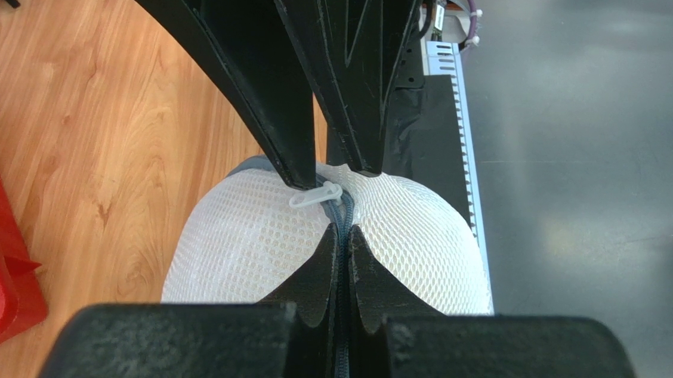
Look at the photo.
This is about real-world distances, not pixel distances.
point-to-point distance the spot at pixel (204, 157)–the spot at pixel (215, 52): 286 mm
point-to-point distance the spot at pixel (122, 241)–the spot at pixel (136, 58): 203 mm
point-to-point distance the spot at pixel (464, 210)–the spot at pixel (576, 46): 280 mm
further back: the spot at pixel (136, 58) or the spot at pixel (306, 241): The spot at pixel (136, 58)
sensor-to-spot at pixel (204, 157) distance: 387 mm
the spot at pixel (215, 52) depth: 117 mm
